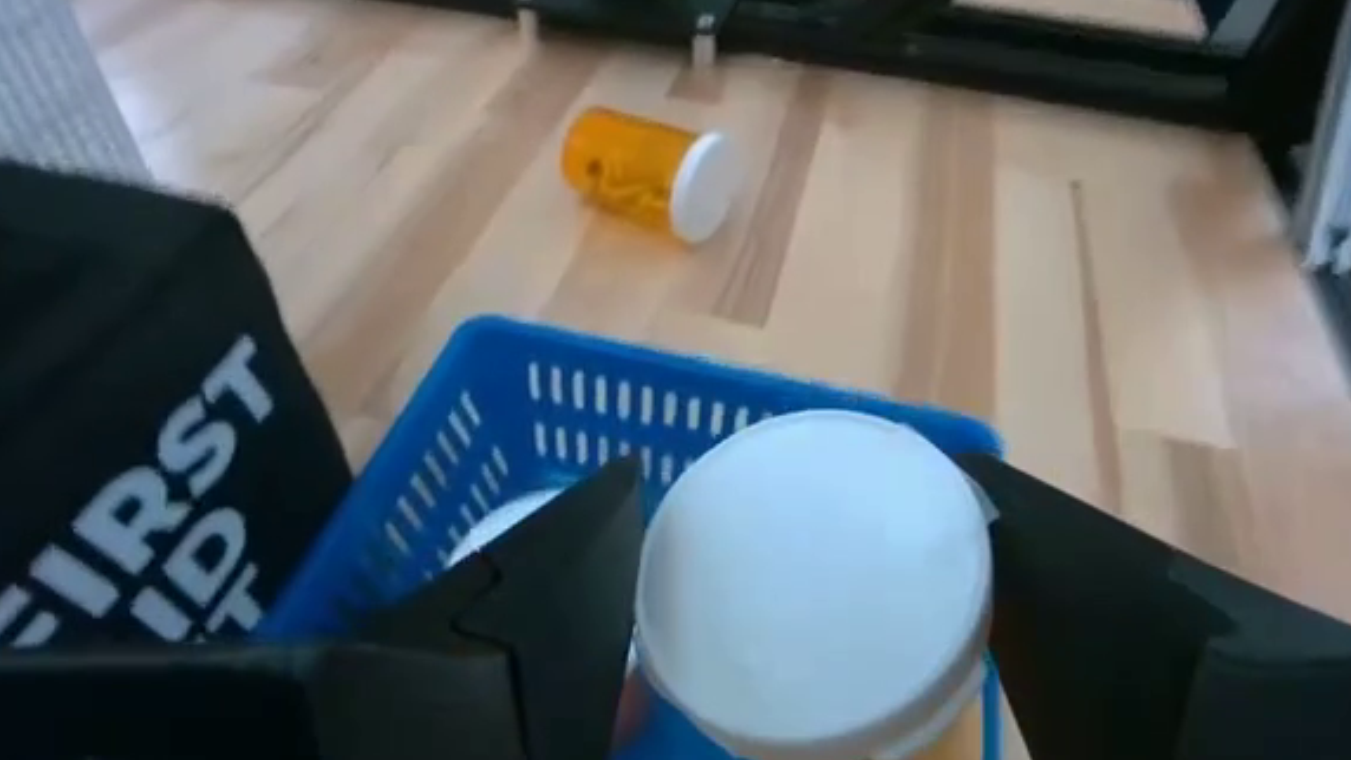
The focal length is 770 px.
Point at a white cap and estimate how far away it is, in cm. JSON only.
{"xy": [705, 185], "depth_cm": 32.2}
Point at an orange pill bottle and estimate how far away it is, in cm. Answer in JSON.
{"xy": [653, 173], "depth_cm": 32.2}
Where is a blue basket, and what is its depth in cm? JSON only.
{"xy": [542, 400], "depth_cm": 23.4}
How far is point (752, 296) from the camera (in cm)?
32.0
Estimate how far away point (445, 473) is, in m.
0.212
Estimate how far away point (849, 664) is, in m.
0.085
